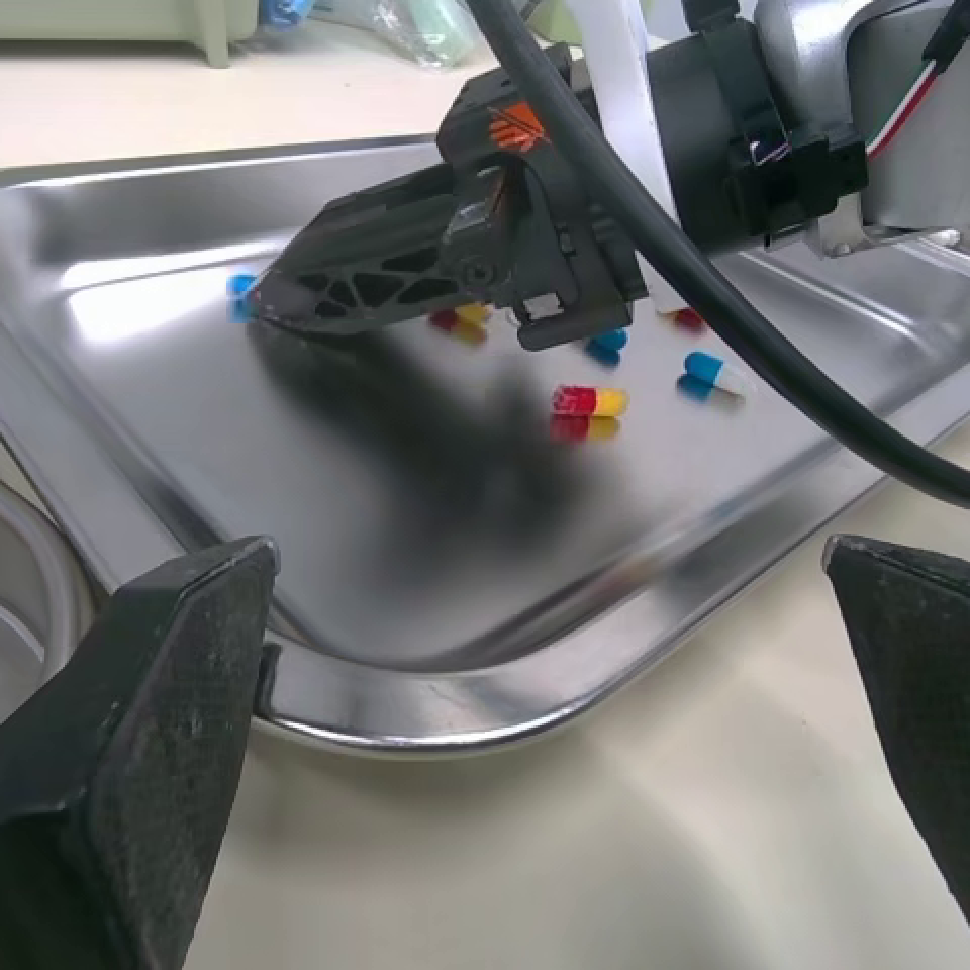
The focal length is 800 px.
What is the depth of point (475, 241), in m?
0.149
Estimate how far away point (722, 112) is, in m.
0.144
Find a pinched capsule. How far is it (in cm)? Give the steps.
Position in the image: (572, 403)
Edge pixels: (552, 402), (627, 402)
Size in pixels = 627 − 552 = 75 px
Physical size ≈ 2.0 cm
Distance from the camera = focal length × physical size / size in pixels = 800 × 2.0 / 75 = 21.3 cm
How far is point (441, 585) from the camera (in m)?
0.149
